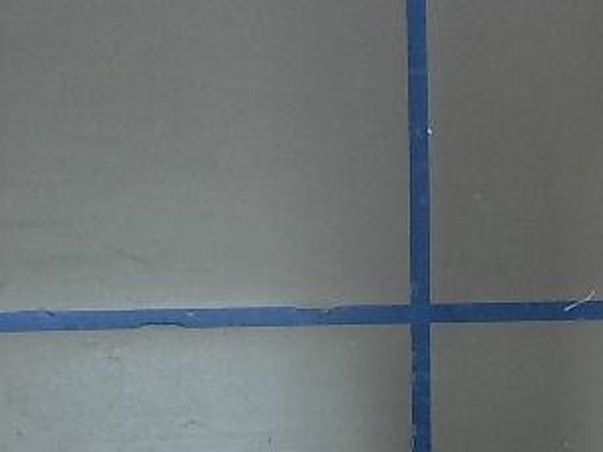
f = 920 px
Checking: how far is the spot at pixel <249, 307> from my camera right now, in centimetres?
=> Around 47.5 centimetres.
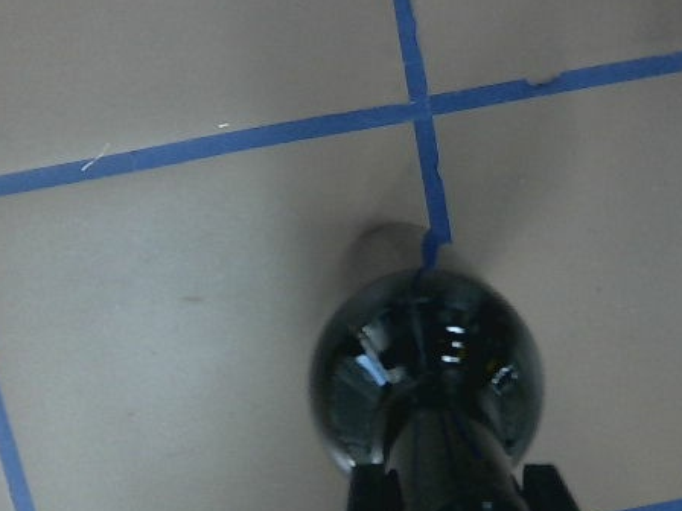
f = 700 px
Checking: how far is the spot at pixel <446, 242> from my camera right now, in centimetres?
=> Around 35.9 centimetres.
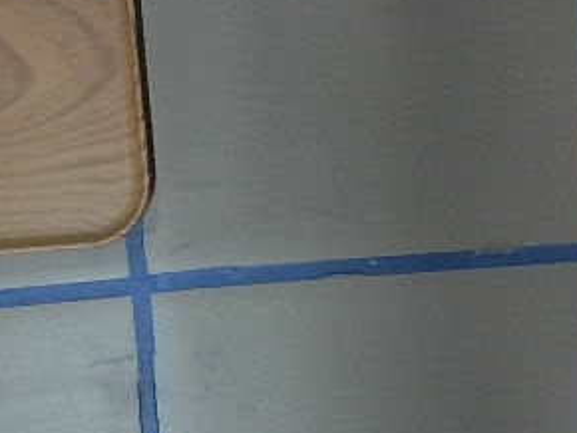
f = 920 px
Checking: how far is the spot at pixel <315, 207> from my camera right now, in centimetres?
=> Around 48.9 centimetres.
